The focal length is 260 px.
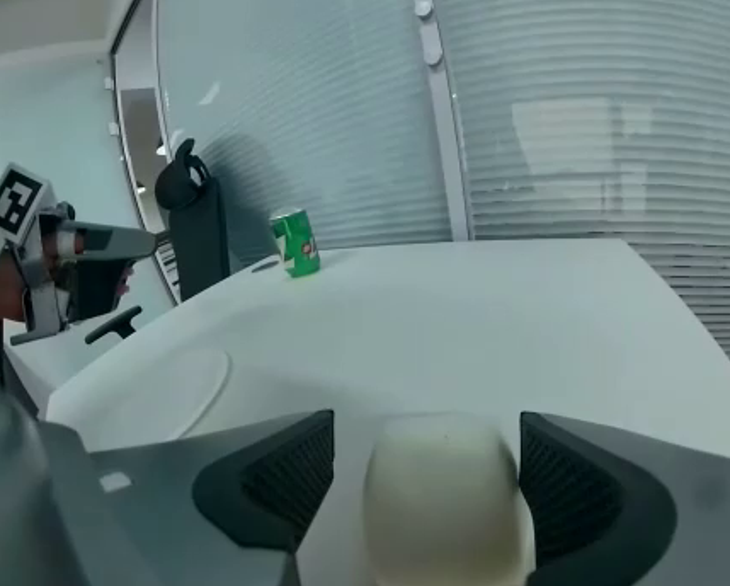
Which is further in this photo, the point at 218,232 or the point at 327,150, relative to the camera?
the point at 218,232

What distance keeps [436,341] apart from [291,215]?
32.1 centimetres

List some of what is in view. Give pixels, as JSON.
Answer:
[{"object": "bun", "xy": [441, 515]}]

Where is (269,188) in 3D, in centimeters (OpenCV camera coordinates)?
(-27.6, -28.9, 70.3)

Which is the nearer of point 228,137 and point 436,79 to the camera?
point 436,79

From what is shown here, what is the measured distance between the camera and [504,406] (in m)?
0.124

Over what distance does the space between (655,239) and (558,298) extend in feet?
1.120

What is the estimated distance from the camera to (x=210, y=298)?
49.1 centimetres

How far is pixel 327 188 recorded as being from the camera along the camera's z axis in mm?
599

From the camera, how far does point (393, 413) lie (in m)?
0.148

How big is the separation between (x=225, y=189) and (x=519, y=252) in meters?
0.902

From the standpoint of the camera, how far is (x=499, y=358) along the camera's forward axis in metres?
0.158

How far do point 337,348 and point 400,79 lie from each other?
1.585 feet

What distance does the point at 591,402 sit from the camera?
3.96 inches

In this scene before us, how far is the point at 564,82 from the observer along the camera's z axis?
25.3 cm

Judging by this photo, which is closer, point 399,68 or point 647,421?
point 647,421

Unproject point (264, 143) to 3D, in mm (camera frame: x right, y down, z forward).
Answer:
(-285, -392, 641)

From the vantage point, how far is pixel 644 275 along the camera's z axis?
0.575ft
